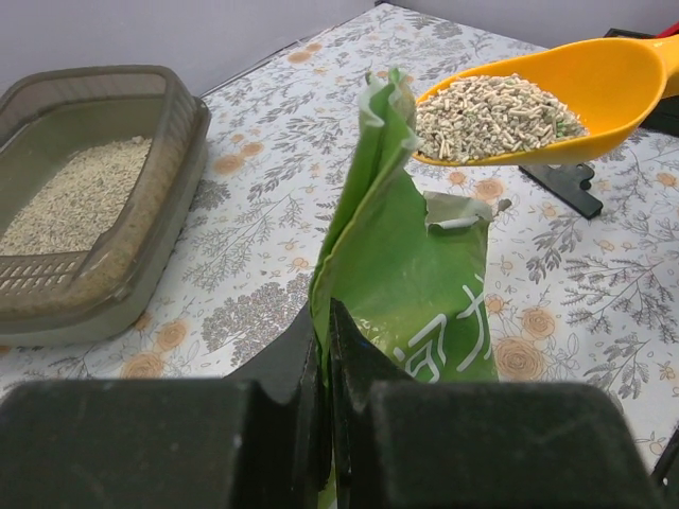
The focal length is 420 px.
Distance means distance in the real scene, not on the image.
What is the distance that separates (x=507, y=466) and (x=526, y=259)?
0.41 m

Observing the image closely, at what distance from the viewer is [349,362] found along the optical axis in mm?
87

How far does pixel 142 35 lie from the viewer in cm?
59.8

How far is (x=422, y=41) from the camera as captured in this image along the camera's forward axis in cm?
70.5

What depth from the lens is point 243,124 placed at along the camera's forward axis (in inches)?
23.81

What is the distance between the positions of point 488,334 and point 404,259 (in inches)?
2.19

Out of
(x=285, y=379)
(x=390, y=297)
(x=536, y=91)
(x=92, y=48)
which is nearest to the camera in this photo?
(x=285, y=379)

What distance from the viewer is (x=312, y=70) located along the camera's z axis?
68.5cm

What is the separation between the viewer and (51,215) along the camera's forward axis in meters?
0.49

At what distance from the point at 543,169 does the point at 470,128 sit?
33.0 cm

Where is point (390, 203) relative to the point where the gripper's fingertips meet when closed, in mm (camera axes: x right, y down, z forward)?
(26, -40, 20)

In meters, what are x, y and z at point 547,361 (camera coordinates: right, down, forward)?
(0.177, 0.084, 0.338)

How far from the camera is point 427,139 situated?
19.5cm

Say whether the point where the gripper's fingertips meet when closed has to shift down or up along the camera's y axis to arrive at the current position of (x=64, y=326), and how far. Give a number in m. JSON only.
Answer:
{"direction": "down", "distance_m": 0.038}

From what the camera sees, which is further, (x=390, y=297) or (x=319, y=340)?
(x=390, y=297)

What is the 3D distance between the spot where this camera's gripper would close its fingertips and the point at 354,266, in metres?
0.02

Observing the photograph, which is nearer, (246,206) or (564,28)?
(246,206)

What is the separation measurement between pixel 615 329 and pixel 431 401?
1.295ft

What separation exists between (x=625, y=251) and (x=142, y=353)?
46.8 cm

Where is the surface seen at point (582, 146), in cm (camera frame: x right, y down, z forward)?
(11.2, -5.0, 18.3)

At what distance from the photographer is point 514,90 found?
19.3cm

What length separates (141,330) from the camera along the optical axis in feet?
1.31

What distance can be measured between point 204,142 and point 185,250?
0.13 m

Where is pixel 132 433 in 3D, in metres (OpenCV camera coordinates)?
(-0.015, 0.013, 0.031)

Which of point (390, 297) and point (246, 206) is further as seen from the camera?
point (246, 206)

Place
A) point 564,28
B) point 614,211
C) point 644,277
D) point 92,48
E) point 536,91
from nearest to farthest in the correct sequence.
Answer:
1. point 536,91
2. point 644,277
3. point 614,211
4. point 92,48
5. point 564,28

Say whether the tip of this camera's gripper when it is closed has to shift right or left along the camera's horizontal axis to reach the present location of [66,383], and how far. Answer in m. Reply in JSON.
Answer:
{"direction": "left", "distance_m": 0.020}
